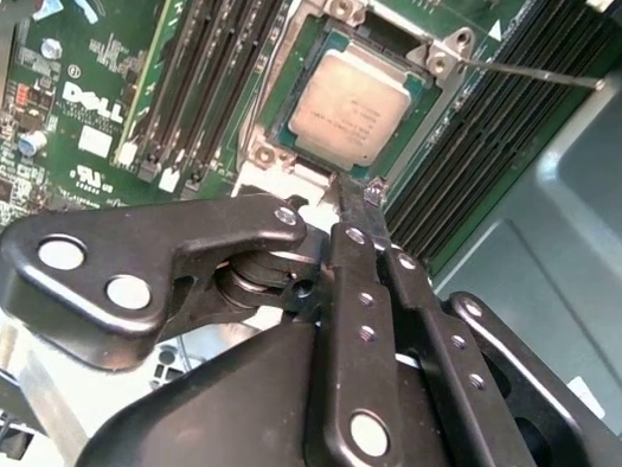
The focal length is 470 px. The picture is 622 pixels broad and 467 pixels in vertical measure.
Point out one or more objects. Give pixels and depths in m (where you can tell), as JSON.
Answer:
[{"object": "cpu", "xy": [350, 106], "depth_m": 0.197}, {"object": "thin lever", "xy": [539, 71]}]

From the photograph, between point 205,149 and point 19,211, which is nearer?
point 205,149

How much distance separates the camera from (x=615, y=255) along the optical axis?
0.165 m

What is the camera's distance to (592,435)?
0.089 meters

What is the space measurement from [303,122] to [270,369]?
0.479ft

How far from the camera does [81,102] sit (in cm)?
20.4

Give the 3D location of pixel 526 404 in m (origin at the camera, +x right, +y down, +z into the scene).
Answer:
(0.047, 0.037, 0.100)

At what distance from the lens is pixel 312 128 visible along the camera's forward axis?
0.666ft

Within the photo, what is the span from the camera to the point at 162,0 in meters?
0.182

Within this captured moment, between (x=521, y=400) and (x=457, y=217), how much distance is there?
5.55 inches

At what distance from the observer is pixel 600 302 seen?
0.161m

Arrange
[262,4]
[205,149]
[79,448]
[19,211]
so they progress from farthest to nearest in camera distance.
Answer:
[19,211] > [205,149] > [262,4] > [79,448]

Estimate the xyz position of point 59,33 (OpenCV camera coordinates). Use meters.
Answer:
(-0.102, -0.081, 0.188)

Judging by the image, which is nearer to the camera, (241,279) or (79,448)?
(79,448)

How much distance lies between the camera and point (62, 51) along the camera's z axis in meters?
0.192

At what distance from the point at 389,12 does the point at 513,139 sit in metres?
0.082

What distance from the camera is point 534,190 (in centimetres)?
21.5

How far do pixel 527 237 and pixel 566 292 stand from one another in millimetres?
37
